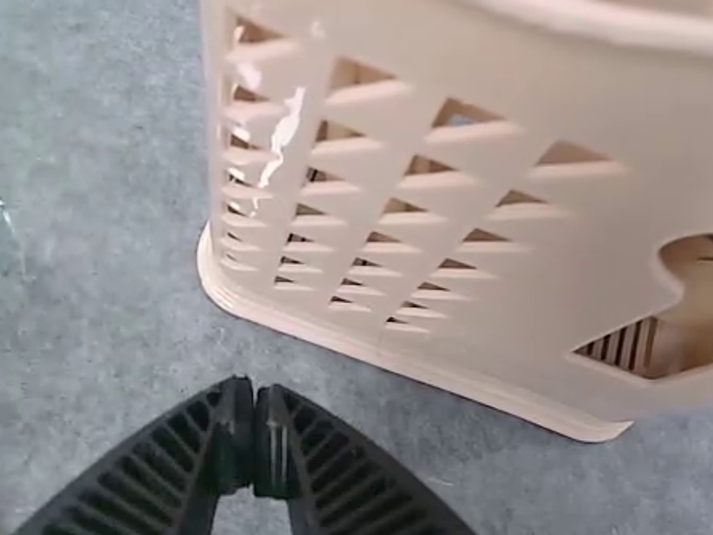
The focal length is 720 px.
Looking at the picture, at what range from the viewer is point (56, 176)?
224mm

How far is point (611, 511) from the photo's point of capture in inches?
8.74

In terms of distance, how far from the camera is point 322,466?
108mm

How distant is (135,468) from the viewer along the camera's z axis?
10.4cm

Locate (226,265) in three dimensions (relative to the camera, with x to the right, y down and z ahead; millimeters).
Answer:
(-35, -1, 193)

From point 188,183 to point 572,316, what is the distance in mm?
133

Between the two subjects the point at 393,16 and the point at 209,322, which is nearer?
the point at 393,16

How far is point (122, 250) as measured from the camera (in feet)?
0.720

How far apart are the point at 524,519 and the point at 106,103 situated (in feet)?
0.608

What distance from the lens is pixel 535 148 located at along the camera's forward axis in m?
0.102

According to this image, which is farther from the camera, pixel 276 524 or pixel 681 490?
pixel 681 490

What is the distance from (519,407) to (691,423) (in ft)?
0.196

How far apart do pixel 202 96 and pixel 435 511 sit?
0.183m

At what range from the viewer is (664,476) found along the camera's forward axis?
0.229 meters

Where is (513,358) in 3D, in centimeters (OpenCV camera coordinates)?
(4.0, 2.3, 18.6)

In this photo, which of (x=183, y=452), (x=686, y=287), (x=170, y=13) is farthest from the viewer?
(x=170, y=13)

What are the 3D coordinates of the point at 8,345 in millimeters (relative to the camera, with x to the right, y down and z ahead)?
(-101, 22, 203)

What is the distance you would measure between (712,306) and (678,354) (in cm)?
2.5

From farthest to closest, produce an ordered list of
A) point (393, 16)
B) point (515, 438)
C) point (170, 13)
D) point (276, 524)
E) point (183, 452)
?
point (170, 13) > point (515, 438) > point (276, 524) > point (183, 452) > point (393, 16)

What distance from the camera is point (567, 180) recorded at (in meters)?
0.107

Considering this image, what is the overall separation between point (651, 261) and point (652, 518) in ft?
0.443

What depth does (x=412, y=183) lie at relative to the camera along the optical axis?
121 millimetres

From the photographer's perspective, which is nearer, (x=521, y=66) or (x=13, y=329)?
(x=521, y=66)
